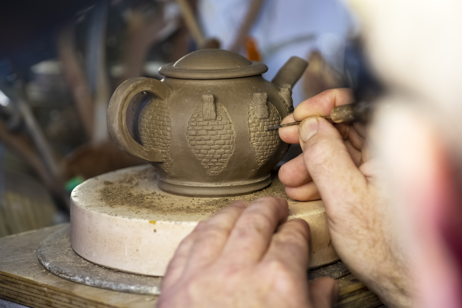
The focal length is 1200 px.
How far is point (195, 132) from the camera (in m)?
0.804
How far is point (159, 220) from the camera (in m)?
0.781
